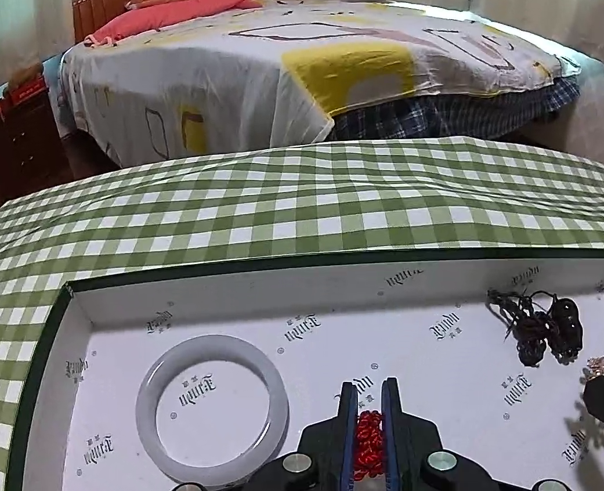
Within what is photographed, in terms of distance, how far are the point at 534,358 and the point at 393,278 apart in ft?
0.275

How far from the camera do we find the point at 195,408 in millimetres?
141

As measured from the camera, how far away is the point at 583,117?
1131 millimetres

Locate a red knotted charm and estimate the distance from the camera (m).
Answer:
(369, 441), 0.103 m

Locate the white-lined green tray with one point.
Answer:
(25, 415)

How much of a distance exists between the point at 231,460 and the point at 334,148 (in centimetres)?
29.1

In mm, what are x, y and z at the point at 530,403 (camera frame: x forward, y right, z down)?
(127, 104, 71)

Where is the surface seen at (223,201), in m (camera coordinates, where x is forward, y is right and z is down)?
(0.265, -0.060, -0.034)

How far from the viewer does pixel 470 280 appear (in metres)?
0.167

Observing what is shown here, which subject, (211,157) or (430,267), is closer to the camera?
(430,267)

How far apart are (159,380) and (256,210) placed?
136 millimetres

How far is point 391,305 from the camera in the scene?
175 millimetres

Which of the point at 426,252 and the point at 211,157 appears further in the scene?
the point at 211,157

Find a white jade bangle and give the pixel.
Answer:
(151,410)

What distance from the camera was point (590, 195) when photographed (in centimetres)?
30.5

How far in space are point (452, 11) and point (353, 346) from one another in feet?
5.772

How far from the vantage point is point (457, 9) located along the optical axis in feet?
4.224

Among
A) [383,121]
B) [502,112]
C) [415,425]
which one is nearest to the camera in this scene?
[415,425]

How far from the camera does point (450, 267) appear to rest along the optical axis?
0.163 m

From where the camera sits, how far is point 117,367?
159 millimetres
